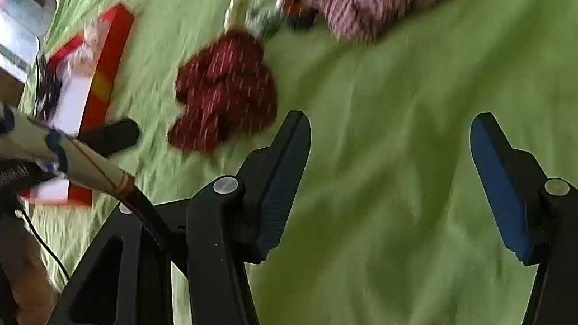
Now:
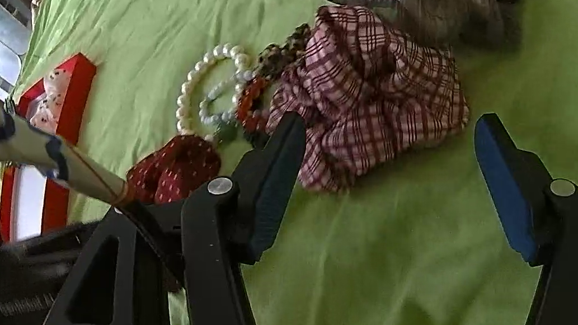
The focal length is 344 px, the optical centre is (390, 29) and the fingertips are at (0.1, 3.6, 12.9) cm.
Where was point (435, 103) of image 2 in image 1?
out of view
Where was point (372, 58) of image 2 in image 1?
out of view
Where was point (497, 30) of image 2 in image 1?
out of view
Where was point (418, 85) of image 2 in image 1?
out of view
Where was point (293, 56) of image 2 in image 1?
out of view
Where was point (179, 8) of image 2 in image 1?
out of view
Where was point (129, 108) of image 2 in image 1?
[175, 33]
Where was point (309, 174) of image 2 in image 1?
[341, 28]
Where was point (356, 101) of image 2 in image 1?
out of view
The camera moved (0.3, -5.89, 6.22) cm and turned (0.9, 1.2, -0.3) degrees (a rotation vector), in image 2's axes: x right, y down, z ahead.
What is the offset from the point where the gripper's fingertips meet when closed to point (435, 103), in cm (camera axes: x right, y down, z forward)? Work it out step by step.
In image 1: out of view, so can't triangulate
Depth: about 12.7 cm
Right of the camera = (x - centre x) * depth / focal length = (435 - 390) * 12.7 / 344 = 1.7 cm
Down from the camera = (y - centre y) * depth / focal length = (103 - 29) * 12.7 / 344 = 2.7 cm
From the fingertips = (right, down, depth) - fingertips = (1.7, 2.7, 12.7) - (0.1, 3.6, 12.9) = (1.6, -0.9, -0.2) cm
Between the fingers? yes
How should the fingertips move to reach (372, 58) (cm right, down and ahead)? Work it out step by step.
In image 1: out of view, so can't triangulate
Depth: about 11.5 cm
Right of the camera = (x - centre x) * depth / focal length = (372 - 390) * 11.5 / 344 = -0.6 cm
Down from the camera = (y - centre y) * depth / focal length = (58 - 29) * 11.5 / 344 = 1.0 cm
From the fingertips = (right, down, depth) - fingertips = (-0.6, 1.0, 11.5) - (0.1, 3.6, 12.9) = (-0.7, -2.6, -1.4) cm
Between the fingers? no
